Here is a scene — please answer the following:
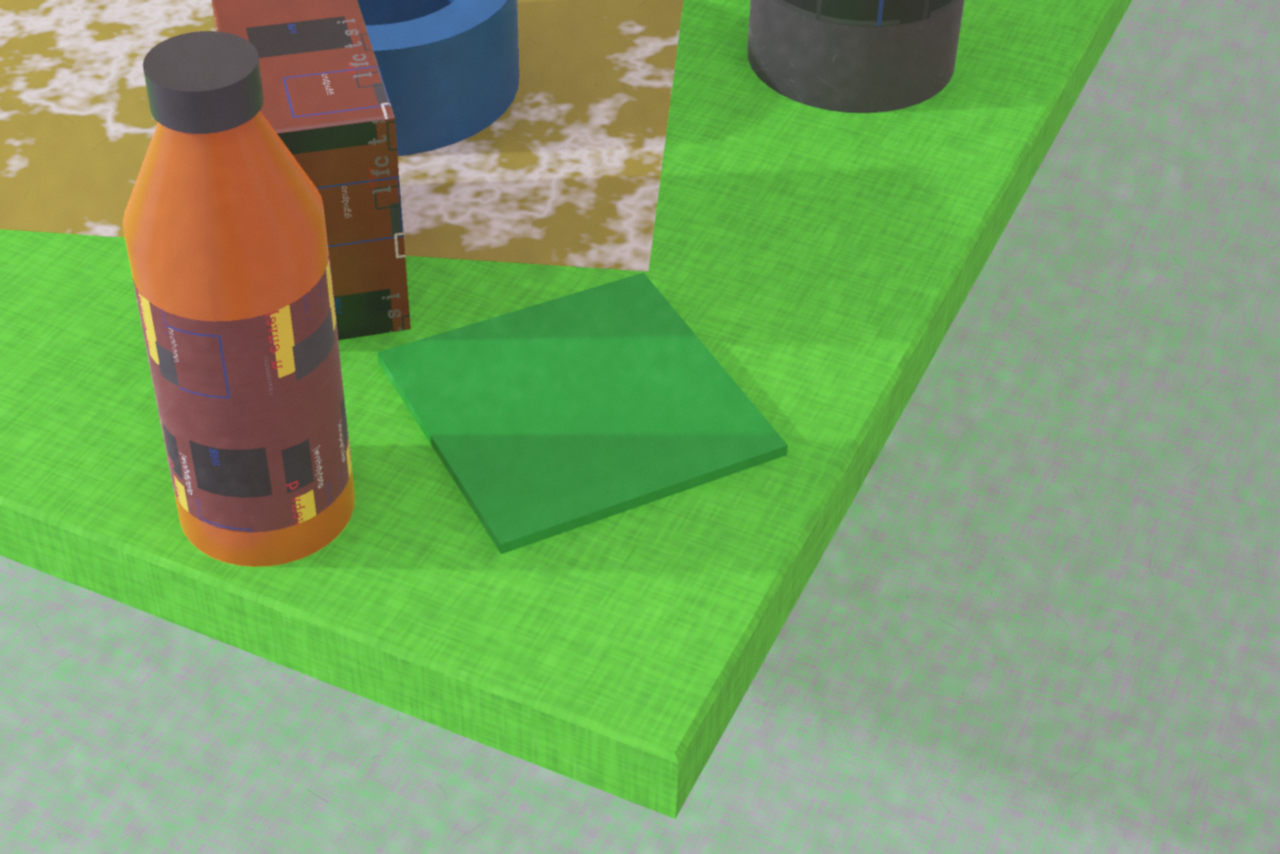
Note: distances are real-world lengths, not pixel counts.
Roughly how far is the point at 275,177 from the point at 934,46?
349 mm

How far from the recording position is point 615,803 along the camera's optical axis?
4.227 feet

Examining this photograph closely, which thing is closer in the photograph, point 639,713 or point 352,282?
point 639,713

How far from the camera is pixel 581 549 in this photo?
61.3cm

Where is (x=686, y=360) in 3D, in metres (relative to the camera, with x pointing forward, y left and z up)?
(0.674, -0.016, 0.023)

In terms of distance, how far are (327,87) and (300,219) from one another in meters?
0.12

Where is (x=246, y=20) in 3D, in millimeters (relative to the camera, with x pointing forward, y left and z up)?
(673, 135, 139)

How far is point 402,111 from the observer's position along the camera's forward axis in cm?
75.7

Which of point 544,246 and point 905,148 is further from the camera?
point 905,148

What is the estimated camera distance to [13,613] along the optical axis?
1.40 metres

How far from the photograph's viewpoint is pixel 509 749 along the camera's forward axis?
0.59 m

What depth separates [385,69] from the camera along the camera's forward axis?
743 millimetres

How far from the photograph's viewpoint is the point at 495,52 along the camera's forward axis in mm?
771

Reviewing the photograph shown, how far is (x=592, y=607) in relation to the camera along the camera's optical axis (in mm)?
594

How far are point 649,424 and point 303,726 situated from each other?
748 millimetres

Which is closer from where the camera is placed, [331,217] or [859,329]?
[331,217]

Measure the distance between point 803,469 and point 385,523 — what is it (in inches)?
5.37
